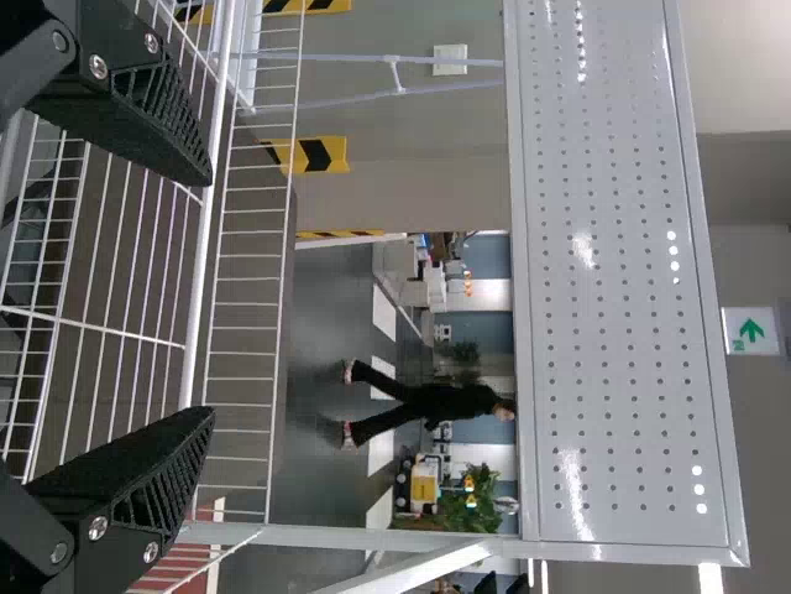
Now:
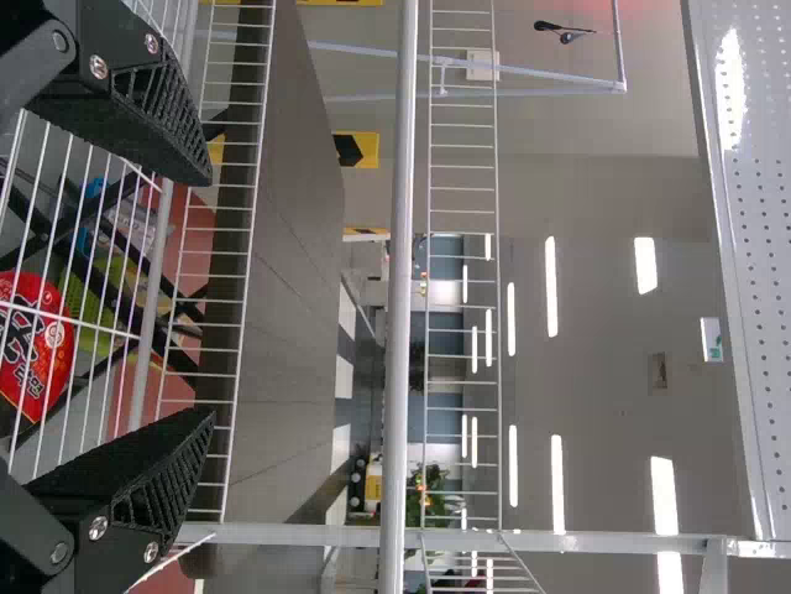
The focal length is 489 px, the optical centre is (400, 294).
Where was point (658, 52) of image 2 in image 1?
[738, 19]
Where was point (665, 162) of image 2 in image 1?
[750, 139]
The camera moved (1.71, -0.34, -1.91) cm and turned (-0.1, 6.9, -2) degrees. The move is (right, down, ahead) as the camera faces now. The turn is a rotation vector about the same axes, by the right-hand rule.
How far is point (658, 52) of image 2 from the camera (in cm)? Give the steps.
Same point in image 1: (738, 19)
Lens distortion: small
With the camera's turn undone = (738, 19) rotated by (0.1, -6.9, 2) degrees = (666, 48)
Disparity in x = 666 - 658 = 8 px, too small to triangulate
Depth by eye ≈ 171.2 cm
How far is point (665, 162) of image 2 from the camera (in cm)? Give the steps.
Same point in image 1: (750, 139)
Lens distortion: small
With the camera's turn undone = (750, 139) rotated by (0.1, -6.9, 2) degrees = (672, 160)
Disparity in x = 672 - 665 = 7 px, too small to triangulate
Depth by eye ≈ 167.7 cm
